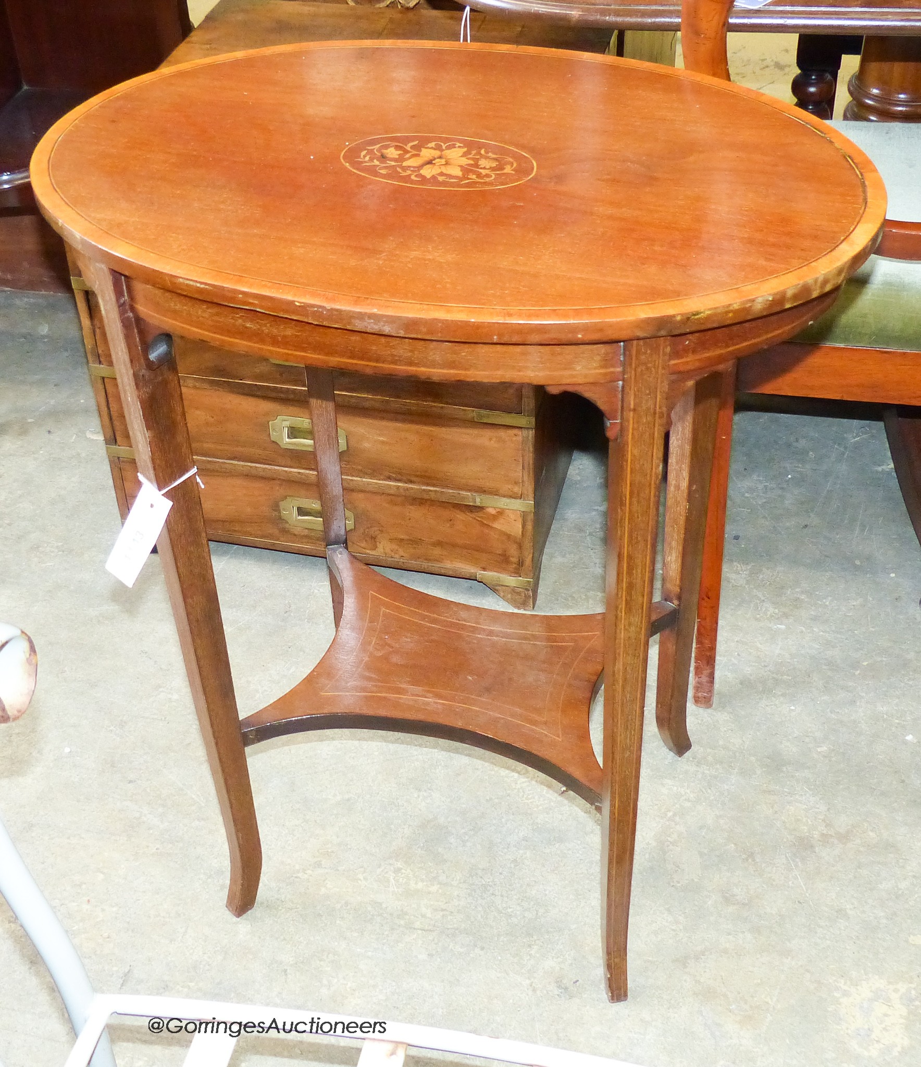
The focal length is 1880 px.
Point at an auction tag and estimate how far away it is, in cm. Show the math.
Position in the image: (138, 534)
Edge pixels: (119, 580), (157, 490)
Span in pixels = √((157 − 119)² + (580 − 490)²) = 98 px
Actual span ≈ 7.0 cm
Depth = focal length × actual span / span in pixels = 1880 × 7.0 / 98 = 134.3 cm
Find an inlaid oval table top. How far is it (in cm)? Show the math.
Position in the image: (461, 194)
Edge pixels: (32, 169), (884, 213)
Span in pixels = √((884 − 32)² + (213 − 169)²) = 853 px
Actual span ≈ 58.9 cm
Depth = focal length × actual span / span in pixels = 1880 × 58.9 / 853 = 129.8 cm
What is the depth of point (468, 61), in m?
1.546
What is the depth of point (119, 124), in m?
1.403
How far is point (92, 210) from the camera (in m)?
1.267
